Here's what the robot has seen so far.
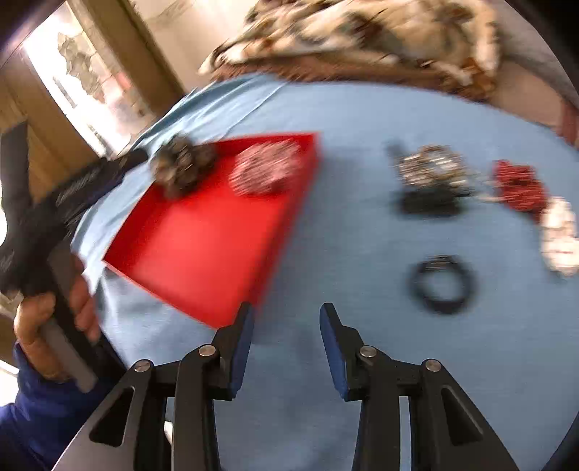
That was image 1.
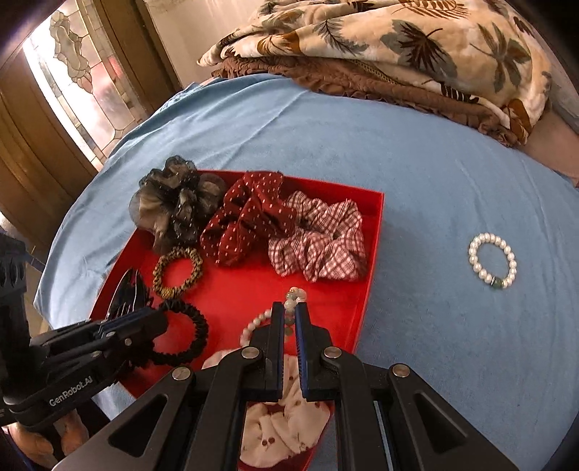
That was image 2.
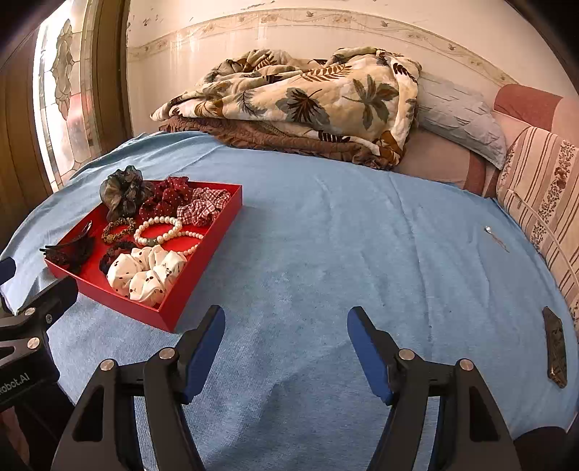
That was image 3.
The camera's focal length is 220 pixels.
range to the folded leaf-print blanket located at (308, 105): 474 millimeters
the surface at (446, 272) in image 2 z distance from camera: 163 millimeters
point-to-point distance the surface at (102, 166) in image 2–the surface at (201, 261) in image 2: 536 millimeters
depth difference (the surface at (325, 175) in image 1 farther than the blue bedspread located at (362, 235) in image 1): 53 millimeters
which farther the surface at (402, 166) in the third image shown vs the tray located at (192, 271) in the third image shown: The surface at (402, 166) in the third image shown
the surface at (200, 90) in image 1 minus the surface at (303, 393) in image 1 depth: 486 millimeters
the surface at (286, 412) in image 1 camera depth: 128 millimeters
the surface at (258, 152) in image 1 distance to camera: 242 millimeters
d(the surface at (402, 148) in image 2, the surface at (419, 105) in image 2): 177 millimeters
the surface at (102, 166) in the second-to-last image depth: 422 millimeters
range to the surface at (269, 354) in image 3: 168 millimeters
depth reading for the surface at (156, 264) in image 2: 202 millimeters
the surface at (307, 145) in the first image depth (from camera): 247 millimeters
